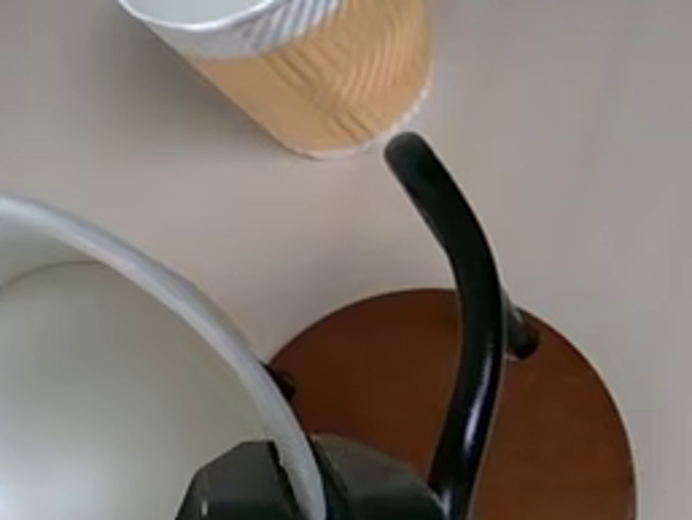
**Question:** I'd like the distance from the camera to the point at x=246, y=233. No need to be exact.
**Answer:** Roughly 32 cm from the viewpoint.

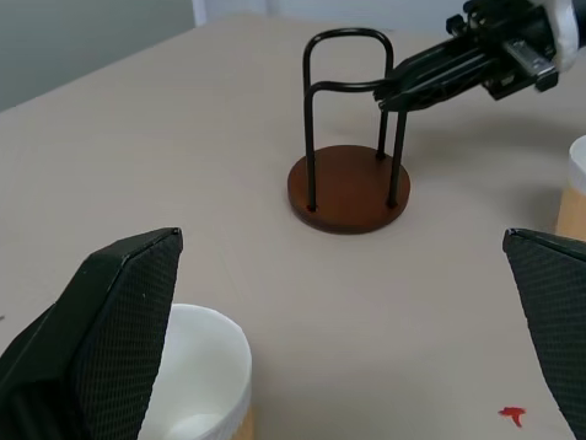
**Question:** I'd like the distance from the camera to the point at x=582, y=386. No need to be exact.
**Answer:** Roughly 8 cm from the viewpoint.

